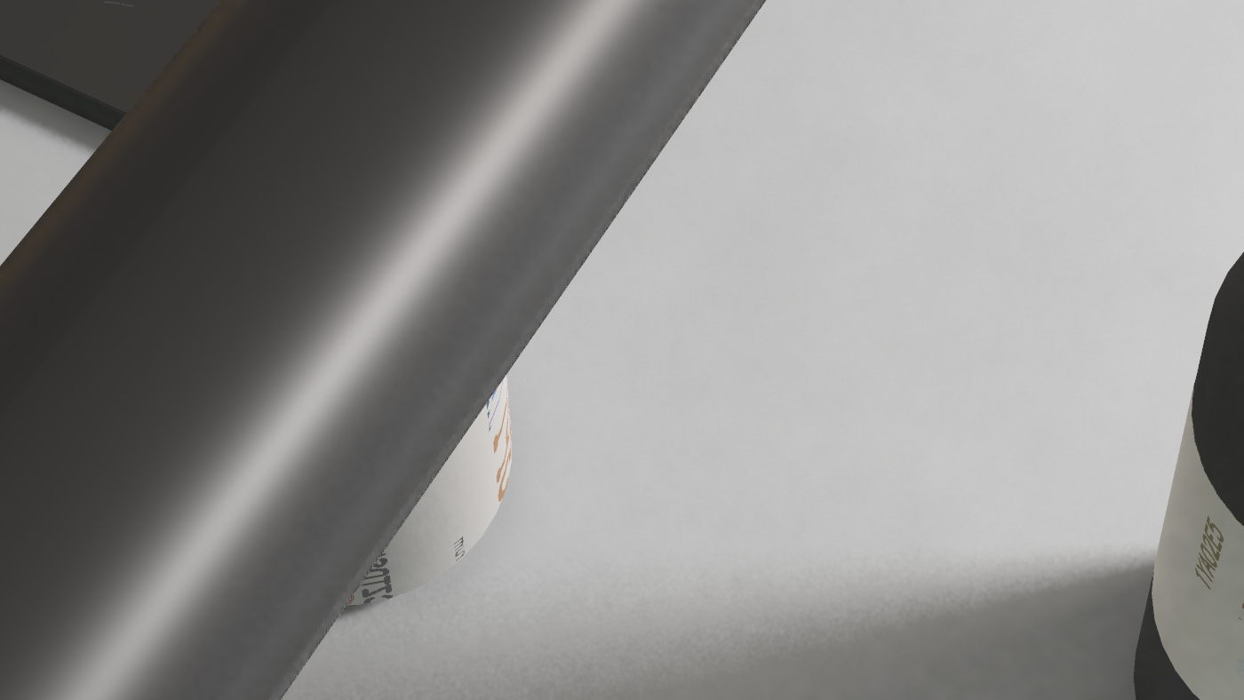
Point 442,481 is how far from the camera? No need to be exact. Roughly 0.84 m.
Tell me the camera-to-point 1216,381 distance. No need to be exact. Roughly 0.74 m.
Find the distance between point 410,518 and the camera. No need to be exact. Roughly 0.84 m.
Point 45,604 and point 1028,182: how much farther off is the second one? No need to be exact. Roughly 0.55 m.
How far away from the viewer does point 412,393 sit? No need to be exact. Roughly 0.40 m.
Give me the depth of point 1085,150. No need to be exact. Roughly 0.92 m.
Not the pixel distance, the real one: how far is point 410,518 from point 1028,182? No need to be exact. Roughly 0.16 m.
